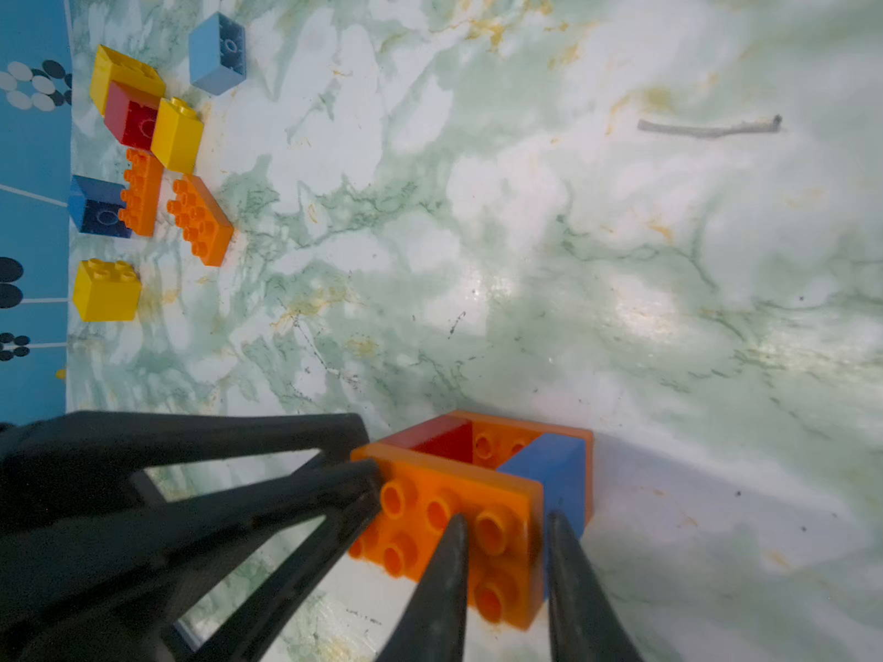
- If the yellow brick at x=106, y=295 were slid right in the camera's view with the gripper held still, would the two get closer?
- Yes
- Say someone nudges the tall red plastic brick at x=132, y=106 straight toward the middle of the picture. Would it slide left or right?
- Right
